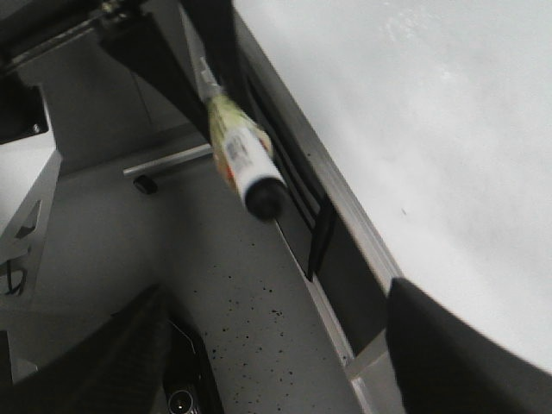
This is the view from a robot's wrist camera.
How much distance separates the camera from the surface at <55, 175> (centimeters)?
50.6cm
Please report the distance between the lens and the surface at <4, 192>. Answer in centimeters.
48.2cm
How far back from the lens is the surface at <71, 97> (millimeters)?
1046mm
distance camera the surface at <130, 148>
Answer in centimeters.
127.3cm
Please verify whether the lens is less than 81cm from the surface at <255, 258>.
no
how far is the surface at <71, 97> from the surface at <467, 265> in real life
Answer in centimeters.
104.1cm
